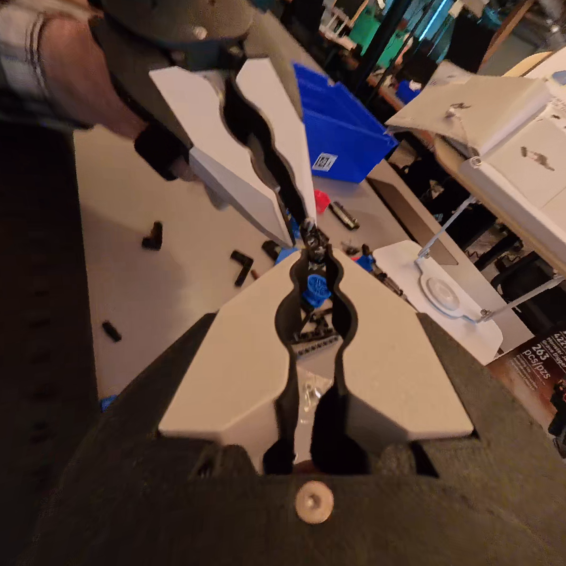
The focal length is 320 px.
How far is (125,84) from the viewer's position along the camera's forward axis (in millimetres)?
151

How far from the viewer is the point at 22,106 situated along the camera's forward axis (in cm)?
25.3

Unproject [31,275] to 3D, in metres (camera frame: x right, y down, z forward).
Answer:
(-0.155, -0.005, 0.218)

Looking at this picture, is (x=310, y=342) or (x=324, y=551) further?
(x=310, y=342)

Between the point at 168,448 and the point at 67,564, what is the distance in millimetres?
19

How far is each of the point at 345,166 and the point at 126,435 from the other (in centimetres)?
57.2

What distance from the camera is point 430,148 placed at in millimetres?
1935

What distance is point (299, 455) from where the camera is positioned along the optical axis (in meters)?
0.233

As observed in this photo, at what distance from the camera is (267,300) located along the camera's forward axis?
0.100 meters

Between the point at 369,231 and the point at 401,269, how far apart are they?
87 millimetres

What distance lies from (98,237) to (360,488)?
29.3 cm

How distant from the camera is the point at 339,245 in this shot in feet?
1.467

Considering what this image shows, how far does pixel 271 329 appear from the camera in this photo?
0.089 meters

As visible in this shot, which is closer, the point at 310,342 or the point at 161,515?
the point at 161,515

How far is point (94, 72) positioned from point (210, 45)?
0.256ft

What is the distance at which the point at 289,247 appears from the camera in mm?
165

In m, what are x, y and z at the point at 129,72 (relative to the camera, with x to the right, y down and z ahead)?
(-0.068, -0.096, 0.153)

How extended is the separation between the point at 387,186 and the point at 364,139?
211 mm

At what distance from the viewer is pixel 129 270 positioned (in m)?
0.275

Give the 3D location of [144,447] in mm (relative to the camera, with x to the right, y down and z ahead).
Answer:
(-26, 31, 64)
